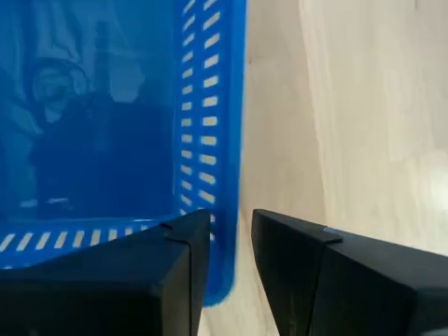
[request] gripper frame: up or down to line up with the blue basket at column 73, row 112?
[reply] up
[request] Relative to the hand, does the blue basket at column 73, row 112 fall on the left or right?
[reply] left
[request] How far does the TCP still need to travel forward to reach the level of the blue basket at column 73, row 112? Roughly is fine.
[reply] about 5 centimeters
